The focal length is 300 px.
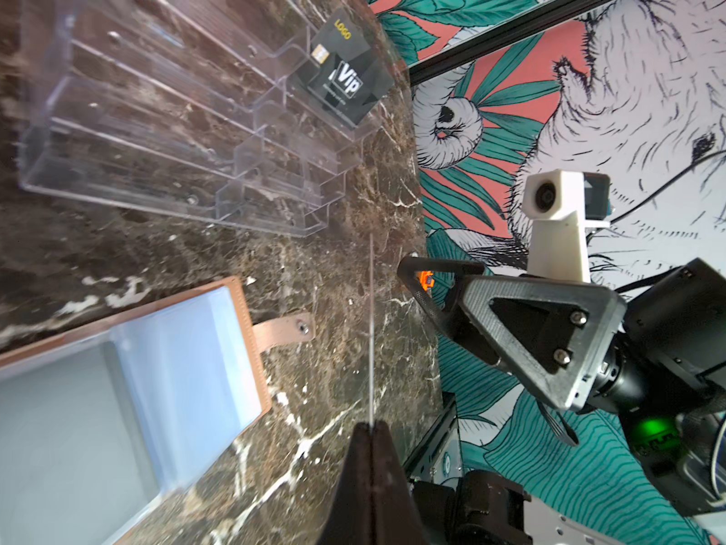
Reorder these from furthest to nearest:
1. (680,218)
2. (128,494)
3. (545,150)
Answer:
(545,150) > (680,218) > (128,494)

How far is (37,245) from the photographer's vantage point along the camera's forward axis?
14.8cm

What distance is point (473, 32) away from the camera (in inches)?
25.81

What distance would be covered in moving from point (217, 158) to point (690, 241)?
722 mm

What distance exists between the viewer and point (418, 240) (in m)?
0.613

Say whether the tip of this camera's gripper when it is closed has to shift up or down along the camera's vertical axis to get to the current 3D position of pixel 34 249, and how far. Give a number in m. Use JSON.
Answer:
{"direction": "up", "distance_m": 0.058}

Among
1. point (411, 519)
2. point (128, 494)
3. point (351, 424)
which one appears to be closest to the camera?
point (411, 519)

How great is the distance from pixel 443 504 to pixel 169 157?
1.509ft

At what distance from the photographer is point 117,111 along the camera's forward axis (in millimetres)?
181

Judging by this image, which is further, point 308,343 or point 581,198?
point 308,343

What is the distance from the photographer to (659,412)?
0.732 ft

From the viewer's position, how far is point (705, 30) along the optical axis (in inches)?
19.65

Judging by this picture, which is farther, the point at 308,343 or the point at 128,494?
the point at 308,343

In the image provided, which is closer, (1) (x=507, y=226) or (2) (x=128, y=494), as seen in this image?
(2) (x=128, y=494)

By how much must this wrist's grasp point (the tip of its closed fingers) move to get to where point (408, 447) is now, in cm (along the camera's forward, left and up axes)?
(37.7, -6.8, -20.2)

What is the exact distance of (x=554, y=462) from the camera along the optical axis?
0.607 metres

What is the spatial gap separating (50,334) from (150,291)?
4.7 cm

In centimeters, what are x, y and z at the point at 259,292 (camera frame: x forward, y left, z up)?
(25.9, 8.6, -1.5)

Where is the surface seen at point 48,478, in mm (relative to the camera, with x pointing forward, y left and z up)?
(140, 138, -84)

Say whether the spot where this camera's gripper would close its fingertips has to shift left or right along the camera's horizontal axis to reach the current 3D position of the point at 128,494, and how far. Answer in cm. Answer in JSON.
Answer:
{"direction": "left", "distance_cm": 12.3}

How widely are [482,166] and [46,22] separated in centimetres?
68.6

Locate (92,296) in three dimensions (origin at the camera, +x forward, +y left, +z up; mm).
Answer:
(165, 142, -12)

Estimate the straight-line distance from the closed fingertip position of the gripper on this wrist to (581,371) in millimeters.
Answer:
126

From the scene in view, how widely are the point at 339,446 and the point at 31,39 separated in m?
0.360

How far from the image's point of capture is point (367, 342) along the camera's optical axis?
0.401 metres

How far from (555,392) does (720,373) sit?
0.458ft

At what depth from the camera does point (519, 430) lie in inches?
25.20
